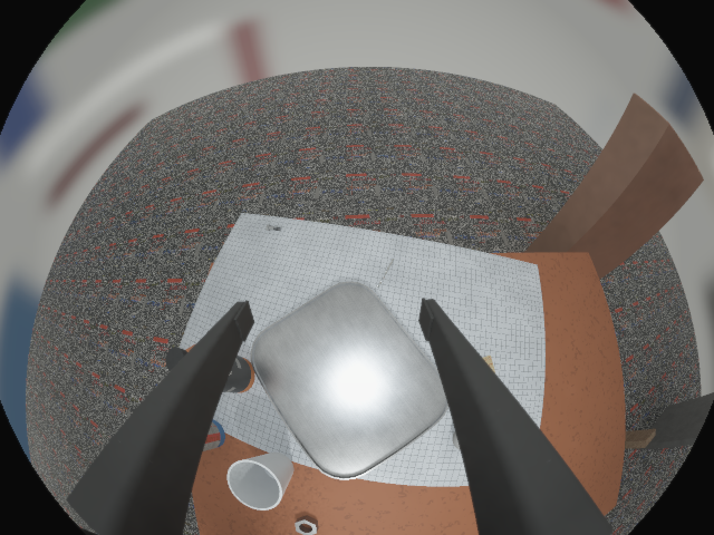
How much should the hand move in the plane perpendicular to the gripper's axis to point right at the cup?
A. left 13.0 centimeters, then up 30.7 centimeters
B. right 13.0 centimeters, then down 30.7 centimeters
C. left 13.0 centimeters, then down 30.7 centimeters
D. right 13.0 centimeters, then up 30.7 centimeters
C
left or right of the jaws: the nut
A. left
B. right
A
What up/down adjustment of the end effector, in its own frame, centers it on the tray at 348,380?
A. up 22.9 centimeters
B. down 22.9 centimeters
B
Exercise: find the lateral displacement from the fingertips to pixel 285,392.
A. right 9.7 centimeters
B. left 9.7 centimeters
B
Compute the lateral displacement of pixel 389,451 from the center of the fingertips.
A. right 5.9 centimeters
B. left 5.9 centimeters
A
